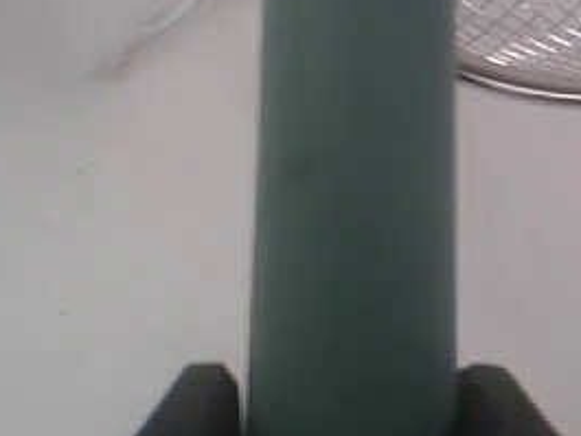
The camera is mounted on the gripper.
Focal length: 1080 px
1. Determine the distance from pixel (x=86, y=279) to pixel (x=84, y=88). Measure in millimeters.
52
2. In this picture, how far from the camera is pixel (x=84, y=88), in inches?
11.7
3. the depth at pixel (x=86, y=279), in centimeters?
29.5
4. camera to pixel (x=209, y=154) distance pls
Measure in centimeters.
30.0
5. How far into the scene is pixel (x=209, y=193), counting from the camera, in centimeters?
29.9
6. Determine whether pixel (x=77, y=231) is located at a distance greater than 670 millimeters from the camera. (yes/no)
no
